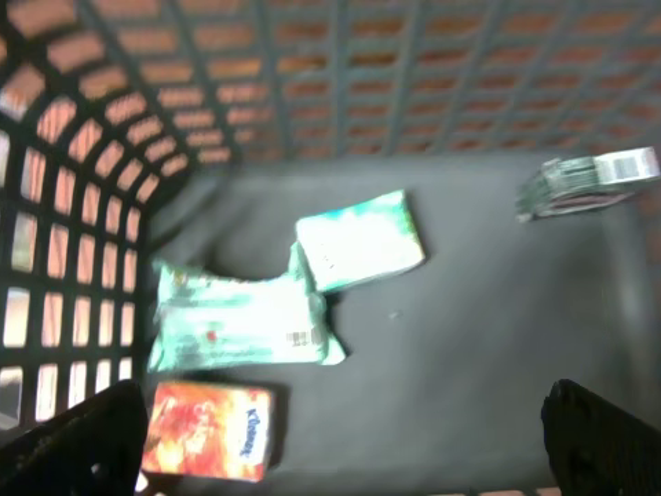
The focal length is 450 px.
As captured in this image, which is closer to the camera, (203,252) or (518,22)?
(518,22)

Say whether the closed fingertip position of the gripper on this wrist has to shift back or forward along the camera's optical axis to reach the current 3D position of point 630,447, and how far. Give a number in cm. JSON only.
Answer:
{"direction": "back", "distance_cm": 3.0}

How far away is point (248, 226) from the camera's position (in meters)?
0.33

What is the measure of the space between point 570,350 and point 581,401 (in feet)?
0.86

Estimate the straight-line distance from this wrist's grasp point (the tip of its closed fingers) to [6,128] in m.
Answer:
0.19

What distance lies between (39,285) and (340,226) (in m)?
0.17

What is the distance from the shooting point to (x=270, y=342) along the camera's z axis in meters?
0.29

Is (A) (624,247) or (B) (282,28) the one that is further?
(A) (624,247)

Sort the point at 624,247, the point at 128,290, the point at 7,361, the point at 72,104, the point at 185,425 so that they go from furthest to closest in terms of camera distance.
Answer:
the point at 624,247 → the point at 128,290 → the point at 185,425 → the point at 72,104 → the point at 7,361

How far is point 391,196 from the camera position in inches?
12.03

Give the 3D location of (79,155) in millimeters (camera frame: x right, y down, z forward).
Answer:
(-135, -50, 241)

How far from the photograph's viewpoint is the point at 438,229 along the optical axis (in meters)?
0.33

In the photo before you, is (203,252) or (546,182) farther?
(203,252)

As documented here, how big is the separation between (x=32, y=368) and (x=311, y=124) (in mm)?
200

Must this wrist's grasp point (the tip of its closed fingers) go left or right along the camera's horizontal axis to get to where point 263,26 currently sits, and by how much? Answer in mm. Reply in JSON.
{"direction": "left", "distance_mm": 32}

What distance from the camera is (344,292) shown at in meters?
0.32

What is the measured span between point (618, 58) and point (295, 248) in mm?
218

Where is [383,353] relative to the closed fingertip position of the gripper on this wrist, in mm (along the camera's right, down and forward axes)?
(36, 39, 215)

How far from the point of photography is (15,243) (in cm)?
20.3

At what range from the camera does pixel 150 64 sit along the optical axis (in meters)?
0.22

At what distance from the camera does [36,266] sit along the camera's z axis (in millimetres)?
216

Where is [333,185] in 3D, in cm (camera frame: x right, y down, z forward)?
(0.3, -4.7, 33.6)

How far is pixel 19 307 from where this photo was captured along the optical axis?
0.671 feet

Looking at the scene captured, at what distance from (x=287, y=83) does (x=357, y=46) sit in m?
0.05

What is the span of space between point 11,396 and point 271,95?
19.4 cm

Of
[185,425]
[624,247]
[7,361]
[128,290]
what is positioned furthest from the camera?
[624,247]

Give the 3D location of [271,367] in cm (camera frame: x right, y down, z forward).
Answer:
(-4.0, 8.2, 31.0)
